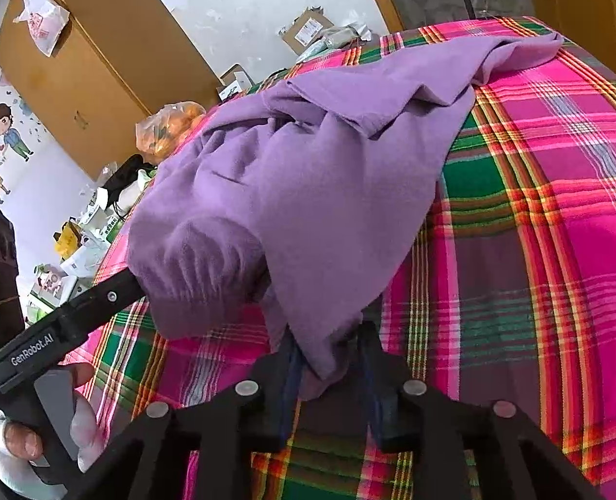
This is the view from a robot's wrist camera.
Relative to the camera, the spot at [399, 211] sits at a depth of 150 millimeters.
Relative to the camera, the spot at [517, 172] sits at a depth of 148 millimeters.
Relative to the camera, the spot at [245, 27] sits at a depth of 1178 millimeters.
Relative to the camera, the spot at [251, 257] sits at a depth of 143 millimeters.
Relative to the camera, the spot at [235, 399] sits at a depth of 74 millimeters.
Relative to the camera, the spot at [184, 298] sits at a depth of 139 millimeters.
